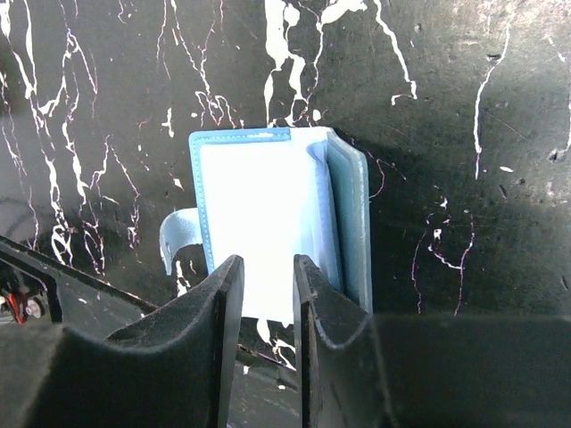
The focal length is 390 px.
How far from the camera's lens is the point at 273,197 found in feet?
0.585

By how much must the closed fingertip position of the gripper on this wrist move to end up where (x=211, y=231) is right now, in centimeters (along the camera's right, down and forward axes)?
(-3.1, -1.0, 5.2)

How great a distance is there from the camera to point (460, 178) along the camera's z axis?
151 millimetres

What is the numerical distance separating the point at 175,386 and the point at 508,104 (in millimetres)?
139

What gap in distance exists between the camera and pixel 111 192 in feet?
0.859

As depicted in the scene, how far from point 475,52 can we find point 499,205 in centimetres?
5.7

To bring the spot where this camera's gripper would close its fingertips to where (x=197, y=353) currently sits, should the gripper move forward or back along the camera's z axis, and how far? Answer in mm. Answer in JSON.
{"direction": "back", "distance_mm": 68}

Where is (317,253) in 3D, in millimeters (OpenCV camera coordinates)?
(14, 17, 170)

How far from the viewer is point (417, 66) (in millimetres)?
147

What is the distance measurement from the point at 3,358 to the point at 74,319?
370 mm

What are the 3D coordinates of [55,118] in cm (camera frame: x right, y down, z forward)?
(-16.1, -6.7, 27.0)

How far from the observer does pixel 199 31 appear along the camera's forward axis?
19.1 centimetres

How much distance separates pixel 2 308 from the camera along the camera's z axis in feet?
1.249

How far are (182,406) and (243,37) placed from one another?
16.1 cm

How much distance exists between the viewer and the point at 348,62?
0.160 meters

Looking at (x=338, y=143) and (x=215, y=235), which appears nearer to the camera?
(x=338, y=143)

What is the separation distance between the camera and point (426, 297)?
0.172 meters

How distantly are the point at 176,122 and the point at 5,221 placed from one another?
24.7 centimetres

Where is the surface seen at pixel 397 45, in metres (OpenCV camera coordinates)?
(0.043, -0.065, 0.149)

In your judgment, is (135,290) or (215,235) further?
(135,290)

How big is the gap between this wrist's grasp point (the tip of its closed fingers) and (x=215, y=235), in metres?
0.060

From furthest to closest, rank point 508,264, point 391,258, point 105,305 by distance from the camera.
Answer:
point 105,305
point 391,258
point 508,264

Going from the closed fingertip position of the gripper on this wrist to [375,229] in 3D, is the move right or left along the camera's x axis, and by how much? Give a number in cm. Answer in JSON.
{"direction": "right", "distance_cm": 4.8}

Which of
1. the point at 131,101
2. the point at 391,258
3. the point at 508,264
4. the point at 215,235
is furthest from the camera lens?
the point at 131,101

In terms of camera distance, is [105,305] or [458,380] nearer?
[458,380]

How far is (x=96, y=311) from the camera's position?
32.3 centimetres

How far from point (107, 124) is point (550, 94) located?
0.233 m
